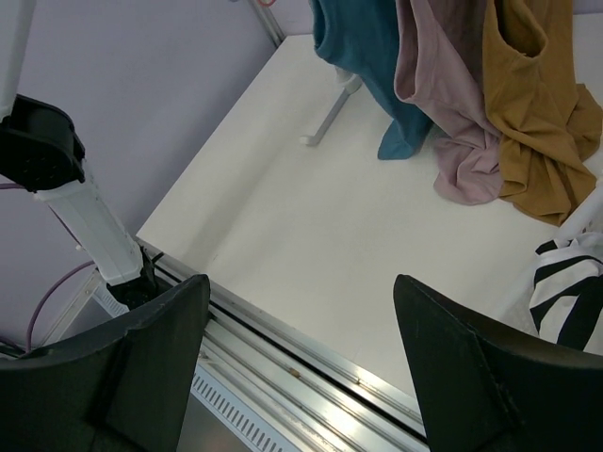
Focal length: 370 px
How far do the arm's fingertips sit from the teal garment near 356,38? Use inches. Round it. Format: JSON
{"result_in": 17}
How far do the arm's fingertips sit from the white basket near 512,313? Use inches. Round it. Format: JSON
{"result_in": 12}
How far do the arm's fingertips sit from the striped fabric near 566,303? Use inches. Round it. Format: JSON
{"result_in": 11}
